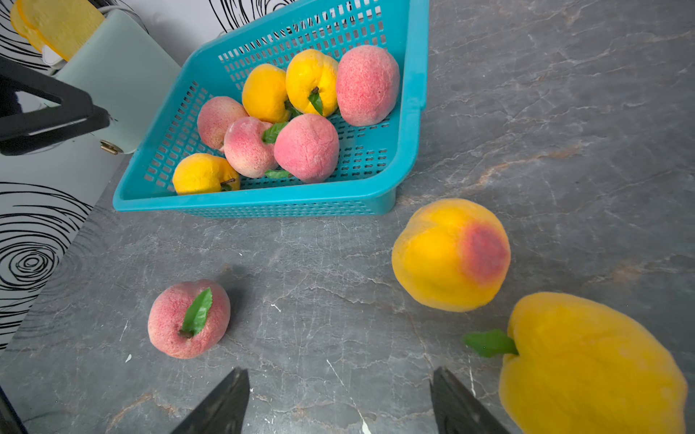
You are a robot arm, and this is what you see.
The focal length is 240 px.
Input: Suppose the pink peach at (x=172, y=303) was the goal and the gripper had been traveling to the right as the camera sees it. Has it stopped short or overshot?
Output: overshot
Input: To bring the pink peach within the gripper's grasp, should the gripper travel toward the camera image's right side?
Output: no
